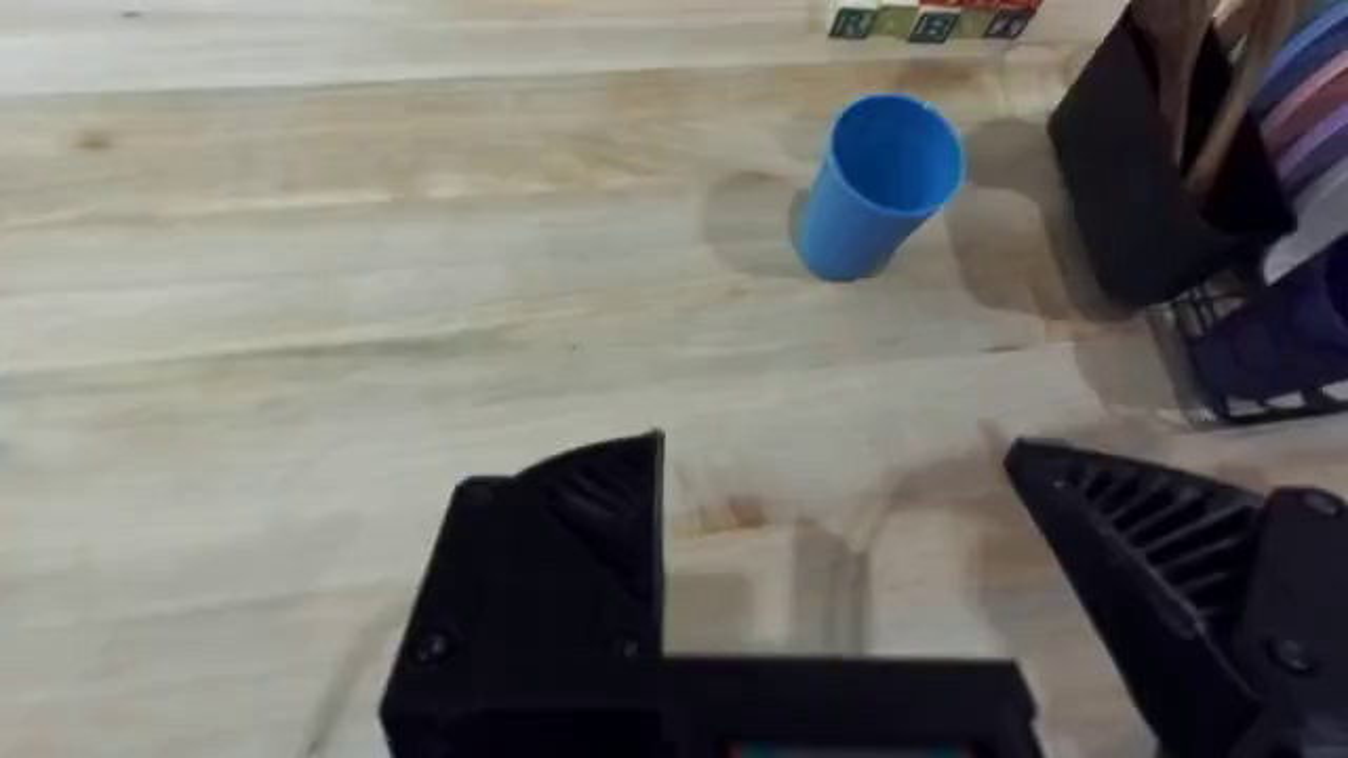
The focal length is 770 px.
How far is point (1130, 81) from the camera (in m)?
0.430
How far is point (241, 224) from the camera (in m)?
0.469
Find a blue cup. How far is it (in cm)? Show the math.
Position in the image: (891, 175)
Opposite edges: (800, 253), (936, 113)
Size in pixels = √((936 − 800)² + (253 − 113)²) = 195 px
True size ≈ 11.1 cm
Depth = focal length × true size ÷ size in pixels = 770 × 11.1 ÷ 195 = 43.8 cm
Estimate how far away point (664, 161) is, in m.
0.518
